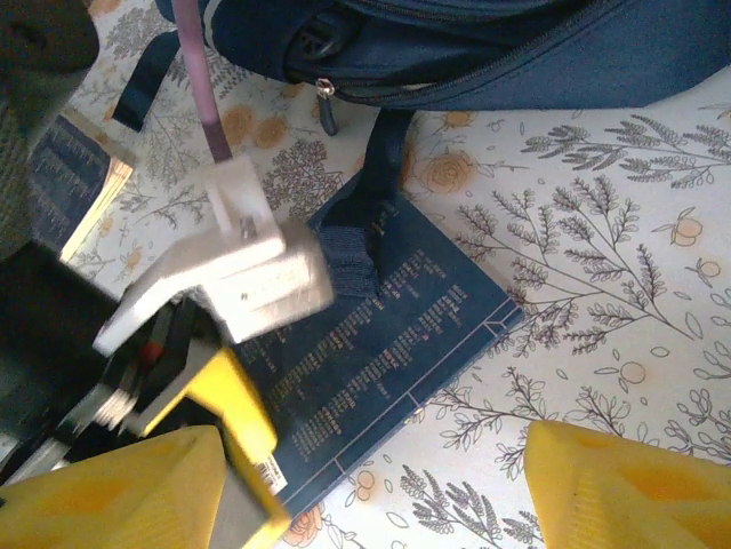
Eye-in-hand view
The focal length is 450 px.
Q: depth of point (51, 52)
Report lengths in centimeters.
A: ~10.3 cm
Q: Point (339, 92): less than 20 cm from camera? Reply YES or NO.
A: NO
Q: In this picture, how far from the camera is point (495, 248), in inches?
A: ~9.0 in
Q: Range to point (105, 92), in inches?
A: ~18.0 in
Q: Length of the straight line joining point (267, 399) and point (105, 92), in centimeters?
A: ~39.8 cm
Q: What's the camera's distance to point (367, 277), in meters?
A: ~0.240 m
